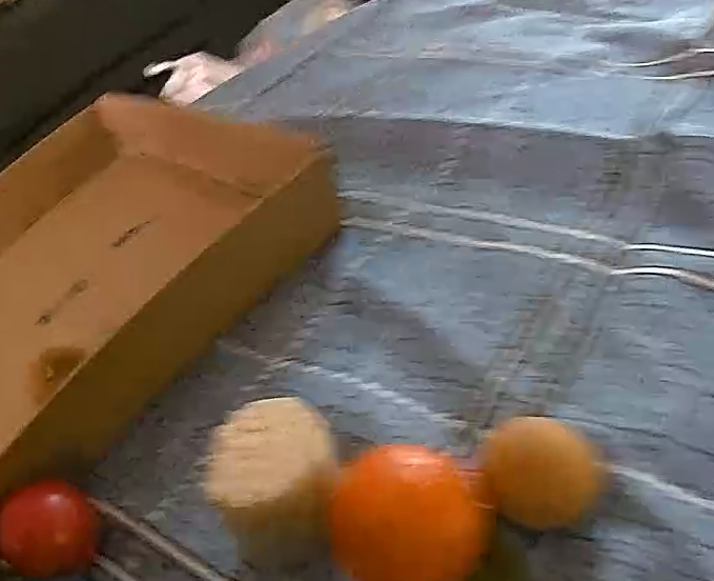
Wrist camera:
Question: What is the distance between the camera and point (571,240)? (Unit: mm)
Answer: That's 210 mm.

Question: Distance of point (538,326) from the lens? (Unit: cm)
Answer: The camera is 18.5 cm from point (538,326).

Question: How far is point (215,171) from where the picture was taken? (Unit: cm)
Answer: Roughly 29.6 cm.

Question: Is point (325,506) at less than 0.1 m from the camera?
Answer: No.

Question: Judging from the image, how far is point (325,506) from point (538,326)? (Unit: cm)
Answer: approx 8.6 cm

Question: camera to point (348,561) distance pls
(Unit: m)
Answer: Depth: 0.127 m.

